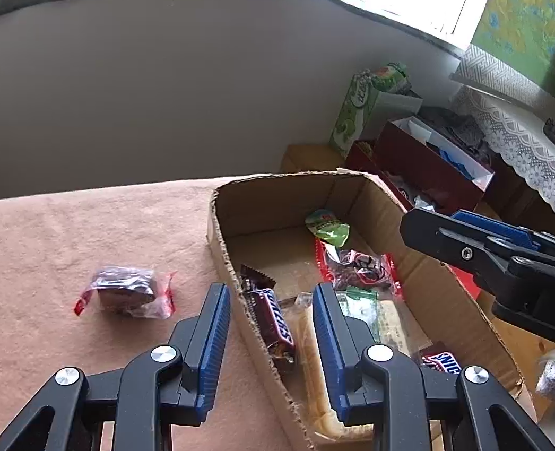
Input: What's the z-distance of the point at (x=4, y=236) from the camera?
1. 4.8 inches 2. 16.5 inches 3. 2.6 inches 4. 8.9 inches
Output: 4.
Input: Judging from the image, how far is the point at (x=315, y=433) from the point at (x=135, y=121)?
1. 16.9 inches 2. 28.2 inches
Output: 2.
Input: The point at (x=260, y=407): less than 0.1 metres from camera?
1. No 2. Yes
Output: 1.
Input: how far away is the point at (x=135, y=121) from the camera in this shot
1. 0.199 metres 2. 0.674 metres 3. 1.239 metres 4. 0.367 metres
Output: 2.
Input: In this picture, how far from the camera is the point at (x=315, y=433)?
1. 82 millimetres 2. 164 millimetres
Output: 2.
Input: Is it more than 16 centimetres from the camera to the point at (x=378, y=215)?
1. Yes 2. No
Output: 1.
